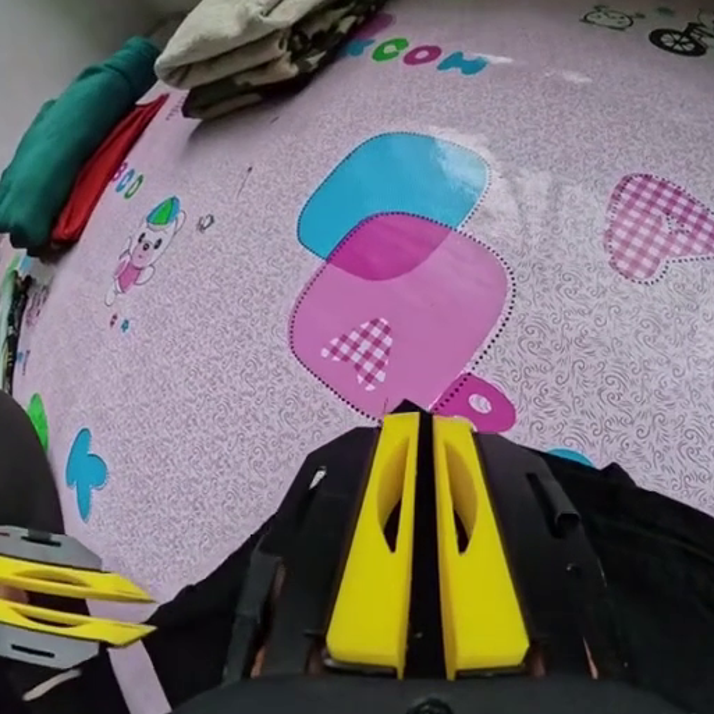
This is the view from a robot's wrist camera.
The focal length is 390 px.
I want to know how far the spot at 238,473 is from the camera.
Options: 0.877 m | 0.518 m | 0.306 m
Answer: 0.306 m
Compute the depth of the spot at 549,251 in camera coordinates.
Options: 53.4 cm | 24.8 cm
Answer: 24.8 cm
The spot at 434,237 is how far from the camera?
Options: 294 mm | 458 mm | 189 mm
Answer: 294 mm
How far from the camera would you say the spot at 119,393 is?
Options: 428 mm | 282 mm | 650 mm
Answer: 428 mm
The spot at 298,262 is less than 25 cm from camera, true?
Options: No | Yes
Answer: No
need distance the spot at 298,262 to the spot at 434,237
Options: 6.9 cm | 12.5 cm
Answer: 12.5 cm
